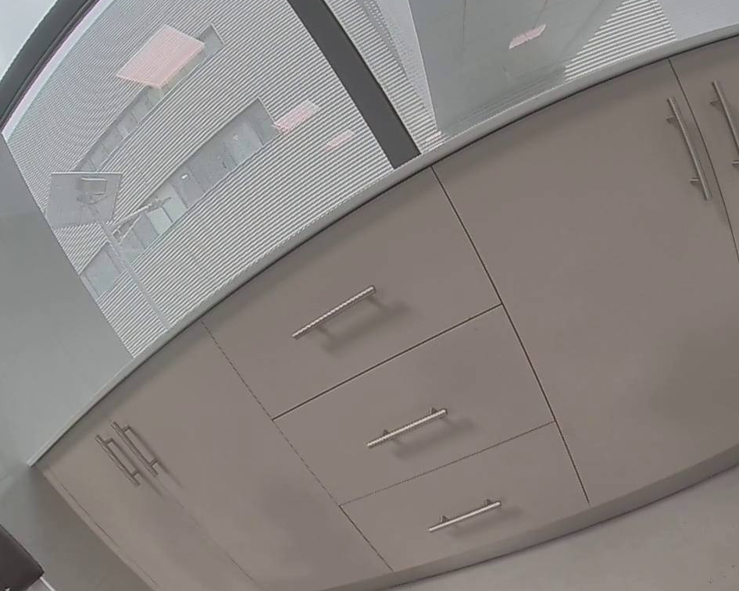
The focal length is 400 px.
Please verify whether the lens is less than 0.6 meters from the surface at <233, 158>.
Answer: nope
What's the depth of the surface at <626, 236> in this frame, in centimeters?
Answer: 52 centimeters
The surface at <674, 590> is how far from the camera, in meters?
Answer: 0.45 meters
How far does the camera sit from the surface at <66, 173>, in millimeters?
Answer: 1265 millimeters
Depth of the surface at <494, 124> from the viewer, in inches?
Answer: 21 inches
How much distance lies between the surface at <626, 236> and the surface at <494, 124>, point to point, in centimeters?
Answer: 24 centimeters
